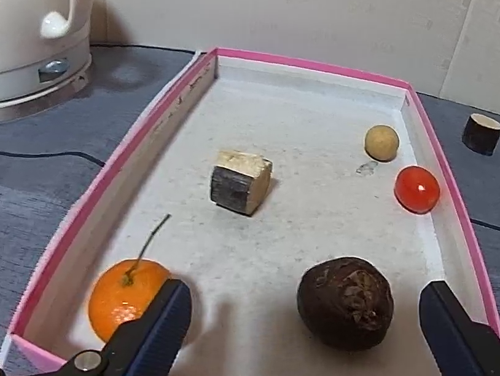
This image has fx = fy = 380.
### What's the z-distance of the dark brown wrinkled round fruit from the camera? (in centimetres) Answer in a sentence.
The dark brown wrinkled round fruit is at a depth of 15 centimetres.

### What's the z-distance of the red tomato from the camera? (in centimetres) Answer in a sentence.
The red tomato is at a depth of 22 centimetres.

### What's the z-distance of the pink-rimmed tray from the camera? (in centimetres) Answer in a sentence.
The pink-rimmed tray is at a depth of 14 centimetres.

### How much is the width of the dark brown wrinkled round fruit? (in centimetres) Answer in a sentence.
From the image, the width of the dark brown wrinkled round fruit is estimated at 4 centimetres.

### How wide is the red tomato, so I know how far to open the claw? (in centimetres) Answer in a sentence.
The estimated width of the red tomato is 3 centimetres.

